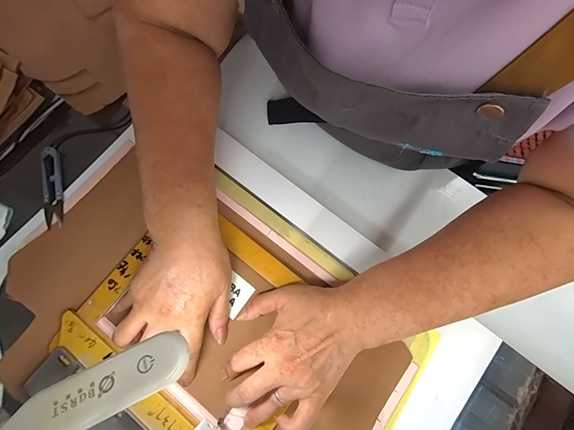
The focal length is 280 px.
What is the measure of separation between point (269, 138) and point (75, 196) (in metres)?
0.25

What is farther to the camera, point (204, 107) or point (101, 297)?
point (101, 297)

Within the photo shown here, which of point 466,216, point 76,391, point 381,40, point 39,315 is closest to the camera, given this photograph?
point 76,391

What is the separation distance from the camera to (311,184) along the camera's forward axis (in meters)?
0.37

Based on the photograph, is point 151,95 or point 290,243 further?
point 290,243

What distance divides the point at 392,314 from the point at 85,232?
346 mm

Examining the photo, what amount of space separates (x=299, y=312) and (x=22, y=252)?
1.048 ft

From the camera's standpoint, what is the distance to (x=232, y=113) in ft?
1.25

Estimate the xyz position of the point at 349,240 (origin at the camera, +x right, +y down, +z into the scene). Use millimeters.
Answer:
(74, 31, 339)

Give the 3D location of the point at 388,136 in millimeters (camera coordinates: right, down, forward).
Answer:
(87, -68, 242)

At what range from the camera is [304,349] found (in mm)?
256

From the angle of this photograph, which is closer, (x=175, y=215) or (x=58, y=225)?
(x=175, y=215)

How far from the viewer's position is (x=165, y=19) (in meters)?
0.25

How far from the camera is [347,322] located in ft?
0.85

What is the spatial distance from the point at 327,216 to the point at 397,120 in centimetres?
15.2

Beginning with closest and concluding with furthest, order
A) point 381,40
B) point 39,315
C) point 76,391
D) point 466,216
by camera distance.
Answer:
point 76,391 < point 381,40 < point 466,216 < point 39,315

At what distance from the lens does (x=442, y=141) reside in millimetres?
215

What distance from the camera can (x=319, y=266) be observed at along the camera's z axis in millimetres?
325

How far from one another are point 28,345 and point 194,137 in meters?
0.29

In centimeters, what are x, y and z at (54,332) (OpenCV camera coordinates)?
(-25.3, 12.8, 30.7)

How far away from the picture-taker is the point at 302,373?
24.7 centimetres

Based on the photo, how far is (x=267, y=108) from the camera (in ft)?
1.29

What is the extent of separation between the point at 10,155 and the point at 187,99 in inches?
11.26
